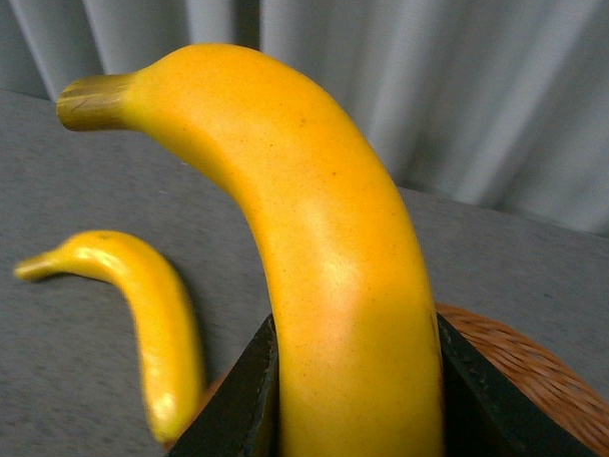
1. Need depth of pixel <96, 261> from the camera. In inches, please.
Approx. 11.4 in.
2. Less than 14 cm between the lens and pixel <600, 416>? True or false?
False.
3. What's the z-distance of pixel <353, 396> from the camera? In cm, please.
Approx. 6.8 cm.
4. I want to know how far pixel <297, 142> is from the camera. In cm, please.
Approx. 8.0 cm.
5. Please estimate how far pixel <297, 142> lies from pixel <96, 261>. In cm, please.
Approx. 26.1 cm.
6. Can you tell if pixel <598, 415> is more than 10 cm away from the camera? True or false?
True.
